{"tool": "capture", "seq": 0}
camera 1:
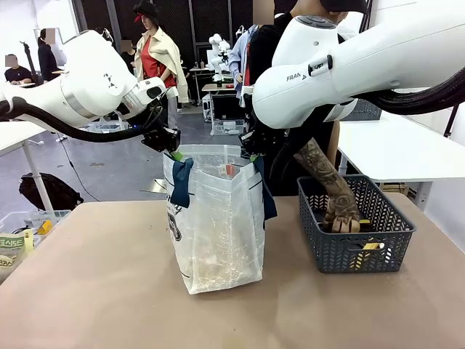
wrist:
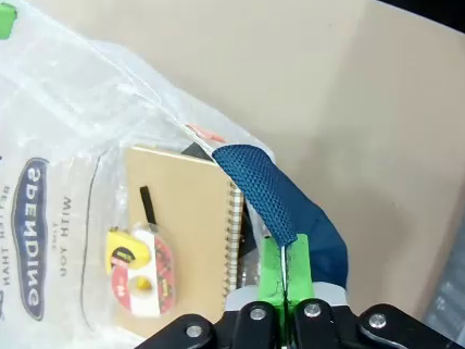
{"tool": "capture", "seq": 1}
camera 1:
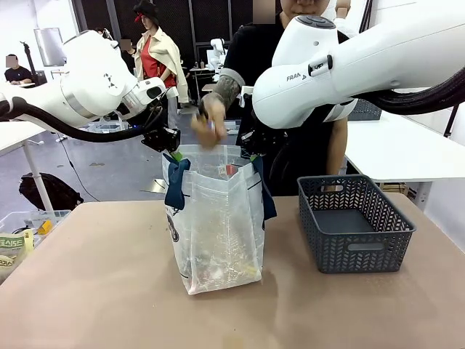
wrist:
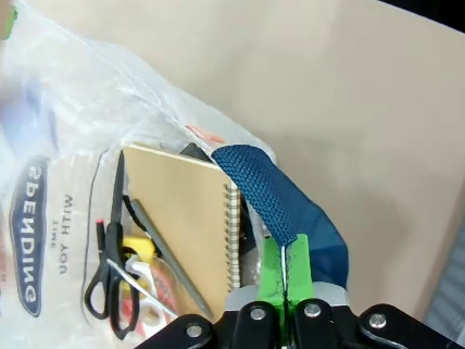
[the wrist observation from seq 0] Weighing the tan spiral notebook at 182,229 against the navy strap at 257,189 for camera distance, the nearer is the navy strap.
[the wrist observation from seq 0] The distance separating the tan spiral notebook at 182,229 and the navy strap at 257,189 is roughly 232 mm.
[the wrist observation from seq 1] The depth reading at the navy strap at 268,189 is 134 mm.
